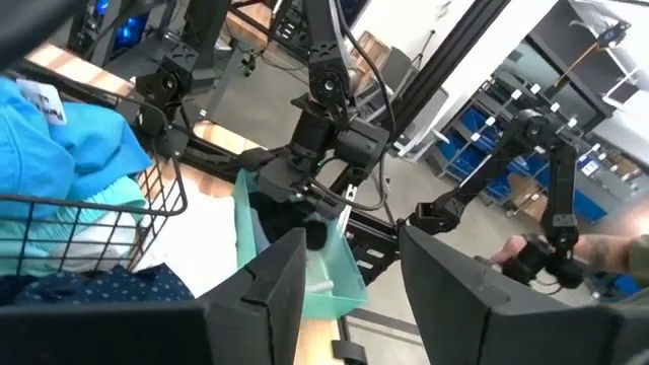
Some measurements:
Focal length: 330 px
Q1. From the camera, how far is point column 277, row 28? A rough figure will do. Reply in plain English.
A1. Looking through the camera, point column 277, row 28 is about 77 in away.

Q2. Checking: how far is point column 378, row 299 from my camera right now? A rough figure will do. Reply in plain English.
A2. The camera is separated from point column 378, row 299 by 81 in.

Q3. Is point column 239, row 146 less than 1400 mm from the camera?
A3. Yep.

